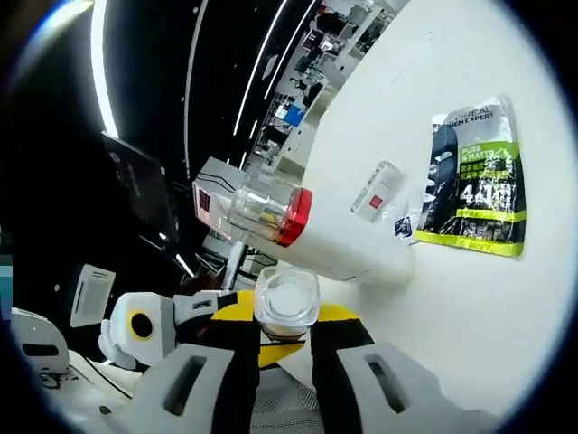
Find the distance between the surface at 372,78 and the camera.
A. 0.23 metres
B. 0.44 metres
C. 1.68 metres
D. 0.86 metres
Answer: B
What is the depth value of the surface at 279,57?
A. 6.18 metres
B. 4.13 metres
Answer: B
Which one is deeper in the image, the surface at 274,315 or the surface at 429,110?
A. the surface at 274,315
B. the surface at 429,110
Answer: B
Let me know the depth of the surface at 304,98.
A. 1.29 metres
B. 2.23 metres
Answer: B
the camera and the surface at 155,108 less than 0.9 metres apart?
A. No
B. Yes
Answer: A
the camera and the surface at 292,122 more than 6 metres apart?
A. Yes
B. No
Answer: B
